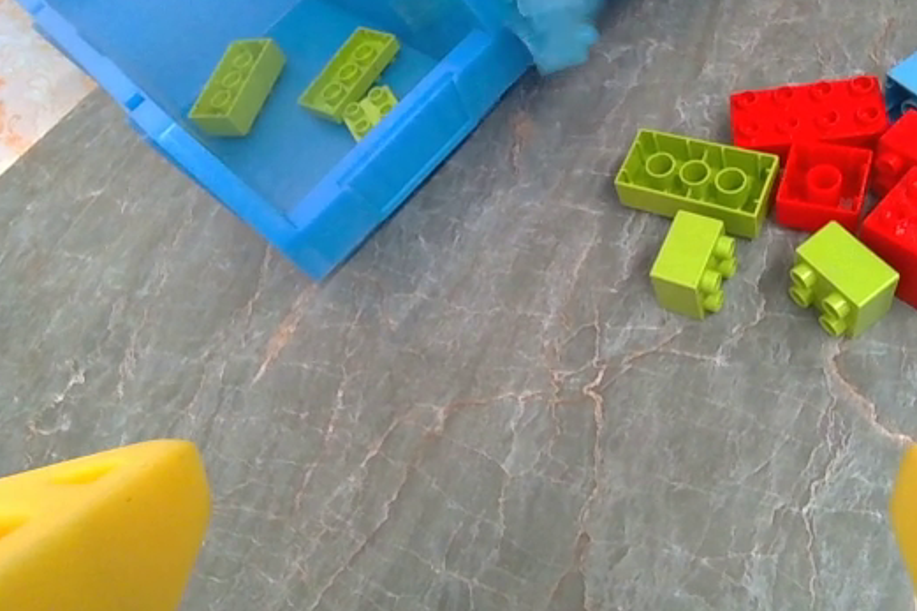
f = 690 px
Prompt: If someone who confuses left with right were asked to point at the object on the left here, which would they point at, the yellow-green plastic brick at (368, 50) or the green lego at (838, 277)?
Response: the green lego

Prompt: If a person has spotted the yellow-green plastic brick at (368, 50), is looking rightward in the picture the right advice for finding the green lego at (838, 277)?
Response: yes

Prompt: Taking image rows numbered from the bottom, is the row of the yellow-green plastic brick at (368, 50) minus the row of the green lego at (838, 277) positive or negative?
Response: positive

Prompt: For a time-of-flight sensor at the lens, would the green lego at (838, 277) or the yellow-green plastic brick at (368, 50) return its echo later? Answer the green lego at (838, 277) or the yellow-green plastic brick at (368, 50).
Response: the yellow-green plastic brick

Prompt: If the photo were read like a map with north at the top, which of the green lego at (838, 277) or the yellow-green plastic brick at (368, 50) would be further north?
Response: the yellow-green plastic brick

